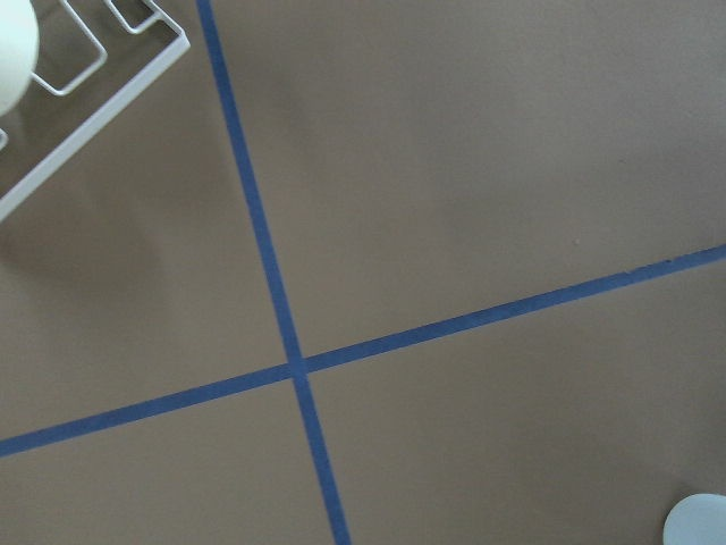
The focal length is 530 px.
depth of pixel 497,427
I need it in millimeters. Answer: 341 mm
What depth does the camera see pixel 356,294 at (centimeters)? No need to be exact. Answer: 35 cm
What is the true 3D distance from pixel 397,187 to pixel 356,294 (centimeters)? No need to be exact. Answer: 8 cm
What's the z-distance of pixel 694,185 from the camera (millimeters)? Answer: 374 mm
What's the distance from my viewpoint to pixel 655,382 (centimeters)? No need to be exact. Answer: 35 cm
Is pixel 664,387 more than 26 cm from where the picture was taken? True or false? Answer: True
